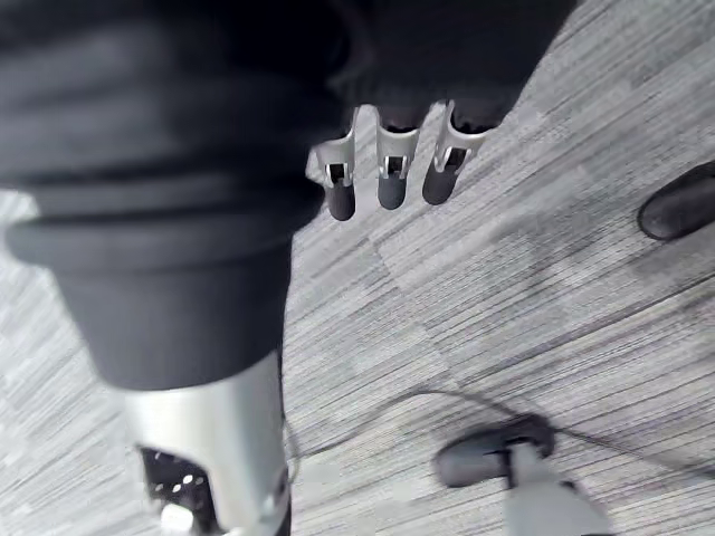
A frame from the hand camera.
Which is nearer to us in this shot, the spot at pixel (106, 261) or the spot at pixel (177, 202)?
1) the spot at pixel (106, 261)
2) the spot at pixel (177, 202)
2)
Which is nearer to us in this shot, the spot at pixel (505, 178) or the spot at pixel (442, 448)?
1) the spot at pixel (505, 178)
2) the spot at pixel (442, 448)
1)
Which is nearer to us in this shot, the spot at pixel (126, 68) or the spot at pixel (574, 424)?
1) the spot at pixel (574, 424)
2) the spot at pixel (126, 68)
2)
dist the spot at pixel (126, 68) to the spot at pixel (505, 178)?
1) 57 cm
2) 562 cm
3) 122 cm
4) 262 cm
1)
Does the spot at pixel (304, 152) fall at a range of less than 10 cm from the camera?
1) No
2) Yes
2)
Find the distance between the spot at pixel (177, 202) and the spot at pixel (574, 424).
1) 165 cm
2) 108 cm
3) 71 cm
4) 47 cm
3)
